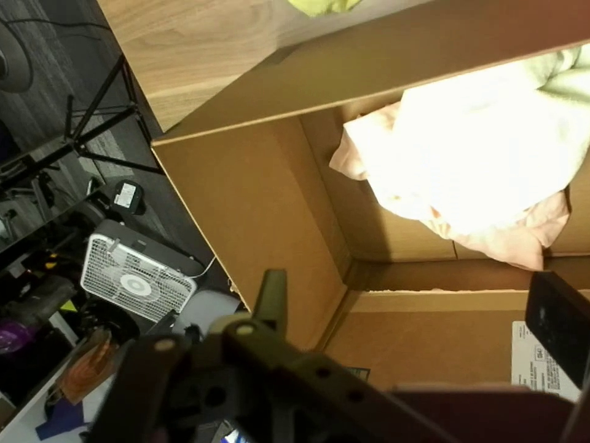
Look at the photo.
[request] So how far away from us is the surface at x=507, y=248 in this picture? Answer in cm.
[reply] In this image, the depth of the surface at x=507, y=248 is roughly 58.0 centimetres.
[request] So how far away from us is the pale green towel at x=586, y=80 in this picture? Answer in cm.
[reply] In this image, the depth of the pale green towel at x=586, y=80 is roughly 41.2 centimetres.
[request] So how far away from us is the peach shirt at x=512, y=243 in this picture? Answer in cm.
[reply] In this image, the depth of the peach shirt at x=512, y=243 is roughly 57.2 centimetres.
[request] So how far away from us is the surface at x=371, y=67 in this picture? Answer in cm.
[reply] In this image, the depth of the surface at x=371, y=67 is roughly 34.2 centimetres.
